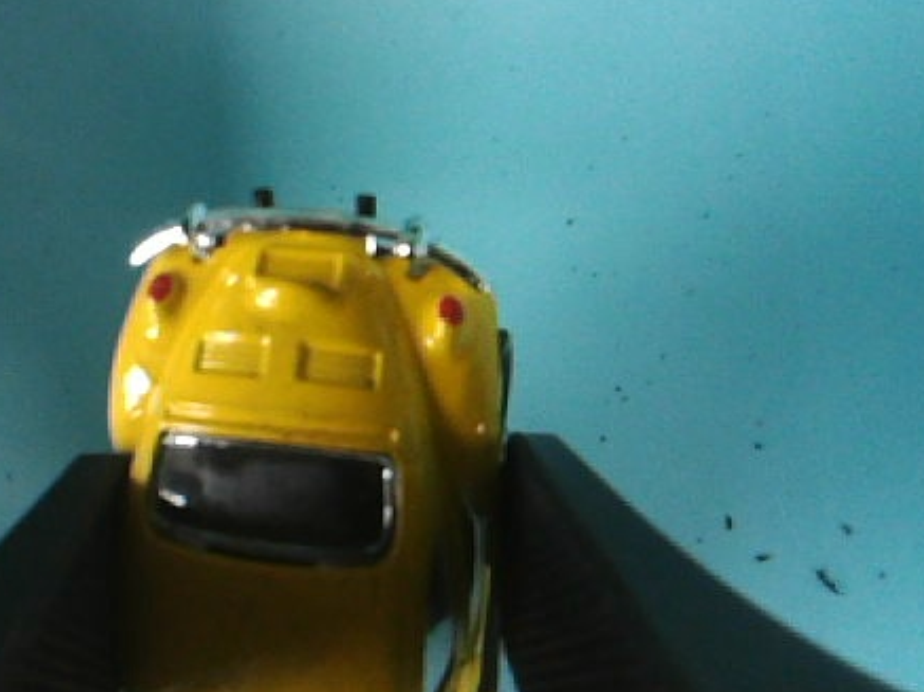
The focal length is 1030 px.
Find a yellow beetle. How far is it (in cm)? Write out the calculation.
Position in the image: (307, 398)
Endpoints: (130, 495), (493, 495)
Apparent span = 493 − 130 = 363 px
Actual span ≈ 3.8 cm
Distance from the camera = focal length × actual span / apparent span = 1030 × 3.8 / 363 = 10.8 cm
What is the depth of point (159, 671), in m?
0.102
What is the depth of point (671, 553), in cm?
8.7
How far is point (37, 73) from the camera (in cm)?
20.1
